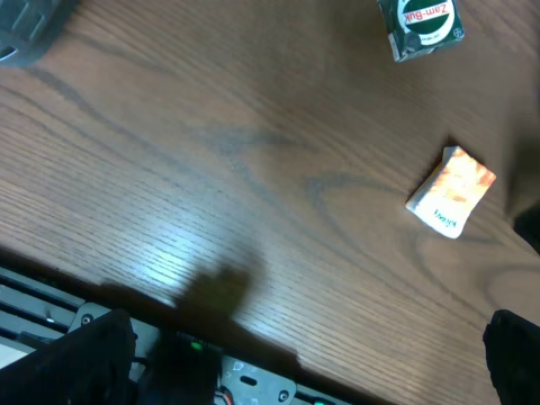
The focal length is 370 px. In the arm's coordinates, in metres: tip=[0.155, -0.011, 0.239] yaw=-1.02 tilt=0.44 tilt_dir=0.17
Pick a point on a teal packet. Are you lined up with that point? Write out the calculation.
Teal packet: pixel (424, 28)
Spot straight below the gripper: (258, 224)
Error right in the image ≈ 0.144 m
Error up in the image ≈ 0.178 m
Image right, in the arm's axes = (cos(yaw), sin(yaw)) = (cos(-1.02), sin(-1.02)) = (0.523, -0.852)
Image up, in the arm's axes = (-sin(yaw), cos(yaw)) = (0.852, 0.523)
Move = error right × image right + error up × image up = 0.144 × (0.523, -0.852) + 0.178 × (0.852, 0.523) = (0.227, -0.030) m
Goal = tip + move = (0.155, -0.011) + (0.227, -0.030) = (0.382, -0.041) m
Length of the move = √(0.227² + (-0.030)²) = 0.229 m
Lined up (within 0.02 m)? 0.229 ≥ 0.02, so no
